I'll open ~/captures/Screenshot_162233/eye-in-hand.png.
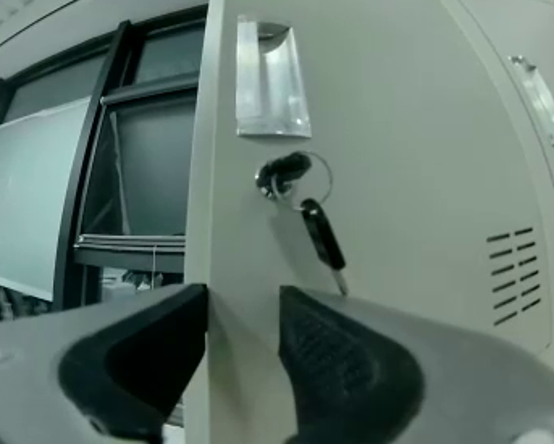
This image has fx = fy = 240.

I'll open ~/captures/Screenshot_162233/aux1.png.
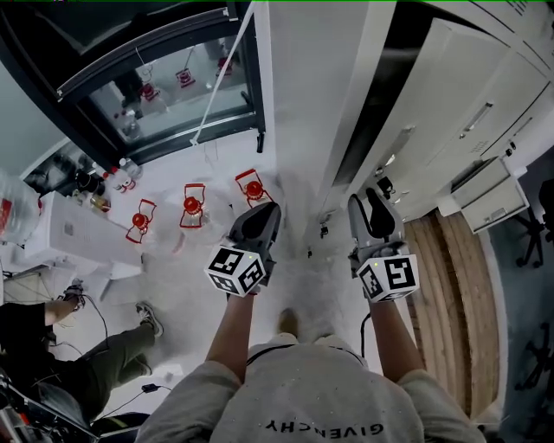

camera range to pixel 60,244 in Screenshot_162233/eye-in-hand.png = 35.5 in
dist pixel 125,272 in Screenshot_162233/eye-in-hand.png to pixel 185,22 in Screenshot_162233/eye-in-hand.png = 65.4 in
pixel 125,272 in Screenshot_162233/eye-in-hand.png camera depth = 44.2 in
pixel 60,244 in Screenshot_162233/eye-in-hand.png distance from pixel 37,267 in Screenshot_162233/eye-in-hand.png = 15.8 in
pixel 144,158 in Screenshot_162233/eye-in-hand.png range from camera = 45.3 in
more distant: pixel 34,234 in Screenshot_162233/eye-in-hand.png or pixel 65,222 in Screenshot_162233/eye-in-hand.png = pixel 34,234 in Screenshot_162233/eye-in-hand.png
